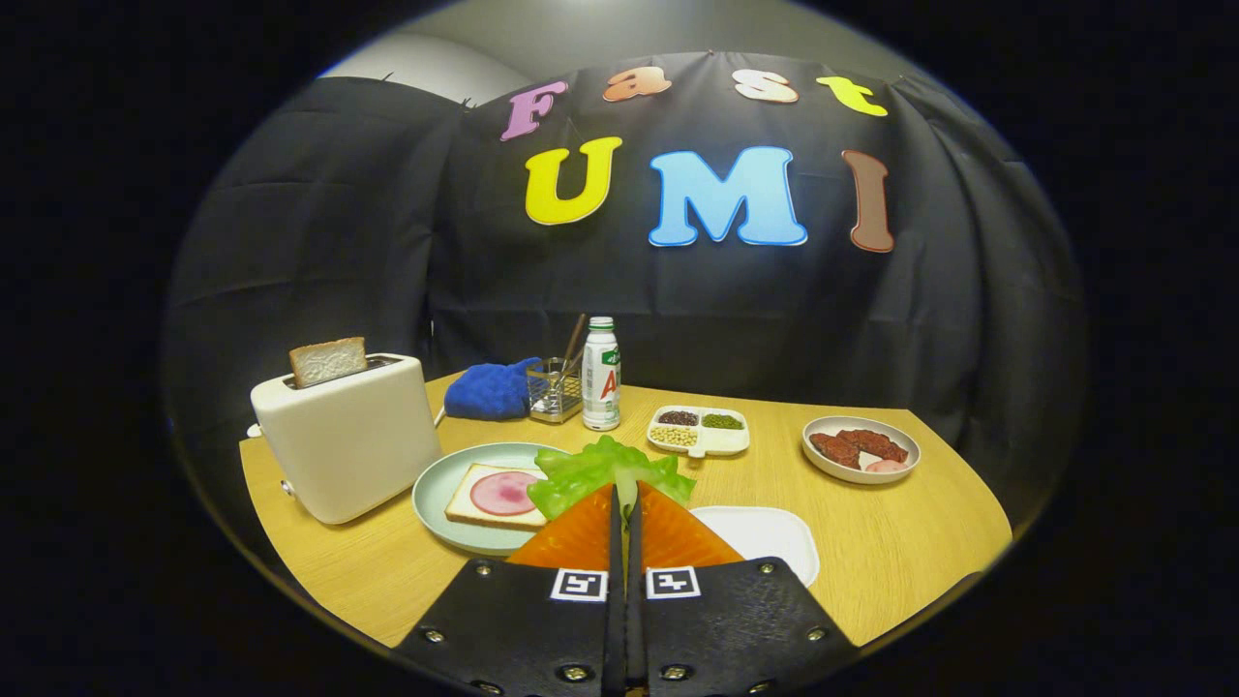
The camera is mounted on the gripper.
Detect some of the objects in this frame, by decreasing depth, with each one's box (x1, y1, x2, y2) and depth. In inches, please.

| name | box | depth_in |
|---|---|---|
| wire utensil basket | [527, 357, 583, 423] | 21.6 |
| blue cloth | [444, 357, 540, 420] | 20.9 |
| white bottle | [582, 317, 620, 431] | 19.5 |
| white bowl | [801, 416, 921, 484] | 18.5 |
| white divided dish | [647, 406, 750, 458] | 17.9 |
| red meat | [838, 430, 908, 463] | 15.1 |
| red meat | [809, 433, 861, 470] | 14.8 |
| pink ham slice | [470, 471, 537, 516] | 11.2 |
| light green plate | [411, 442, 563, 557] | 11.2 |
| white divided dish | [690, 506, 820, 587] | 9.9 |
| white bread slice | [444, 463, 547, 530] | 9.9 |

